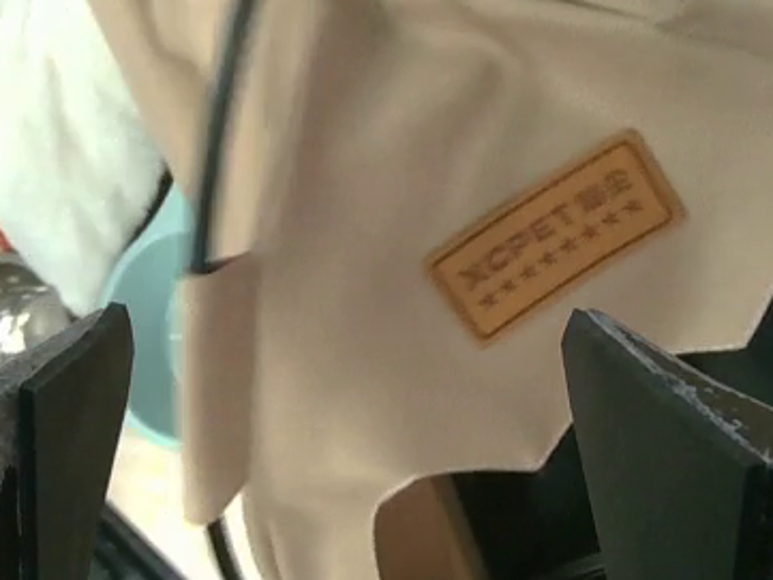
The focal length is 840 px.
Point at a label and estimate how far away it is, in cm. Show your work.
Pixel: (553, 234)
Opposite edges: (451, 302), (658, 168)
Apparent size = √((658 − 451)² + (302 − 168)²) = 247 px
True size ≈ 6.6 cm
Depth = focal length × true size / apparent size = 840 × 6.6 / 247 = 22.4 cm
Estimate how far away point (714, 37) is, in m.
0.191
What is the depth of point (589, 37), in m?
0.200
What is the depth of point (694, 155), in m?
0.219
